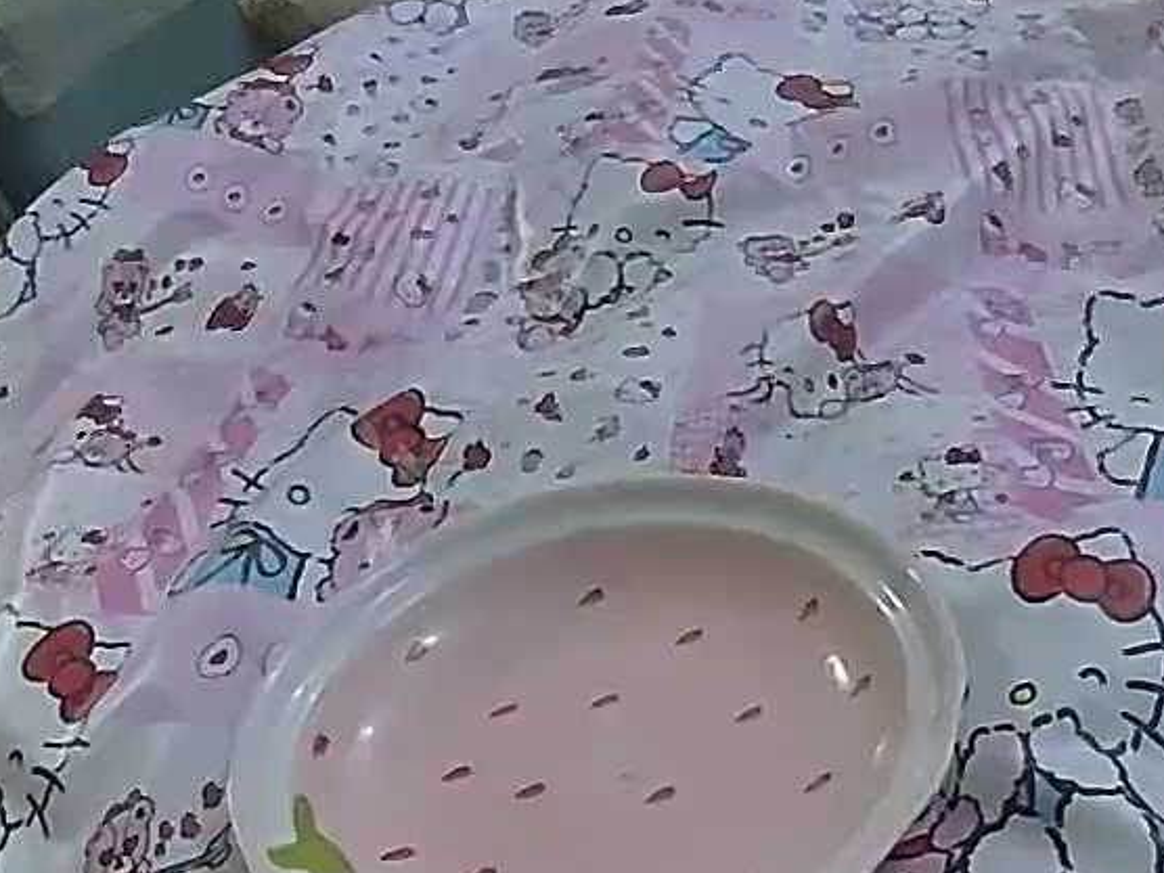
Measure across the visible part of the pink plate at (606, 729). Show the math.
Physical size ≈ 19.7 cm
Edge pixels: (232, 820), (964, 662)
Size in pixels = sqrt((964 - 232)^2 + (820 - 662)^2) = 749 px
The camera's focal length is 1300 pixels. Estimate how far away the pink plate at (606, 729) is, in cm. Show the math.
Depth = focal length * physical size / size in pixels = 1300 * 19.7 / 749 = 34.2 cm
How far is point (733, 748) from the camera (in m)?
0.353
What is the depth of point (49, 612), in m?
0.408
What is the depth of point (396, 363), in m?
0.544
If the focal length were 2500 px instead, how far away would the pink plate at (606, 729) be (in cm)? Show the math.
Depth = focal length * physical size / size in pixels = 2500 * 19.7 / 749 = 65.8 cm
